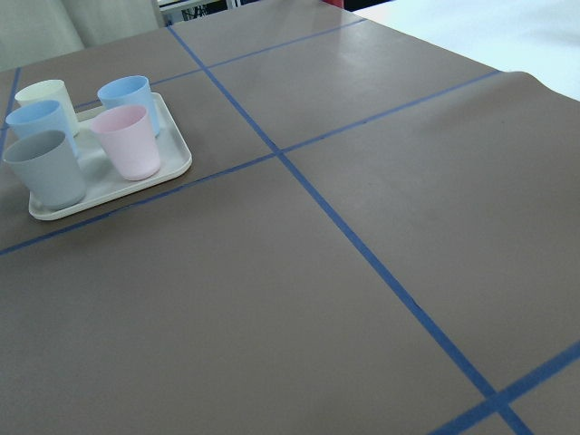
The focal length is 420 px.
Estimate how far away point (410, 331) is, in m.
0.349
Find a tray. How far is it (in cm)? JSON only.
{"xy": [107, 186], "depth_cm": 58.0}
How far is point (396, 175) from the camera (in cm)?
51.2
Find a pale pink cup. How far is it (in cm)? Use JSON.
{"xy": [123, 131], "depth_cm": 52.1}
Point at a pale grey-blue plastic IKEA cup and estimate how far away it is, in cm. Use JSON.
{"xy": [41, 159], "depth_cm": 49.5}
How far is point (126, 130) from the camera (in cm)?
52.1
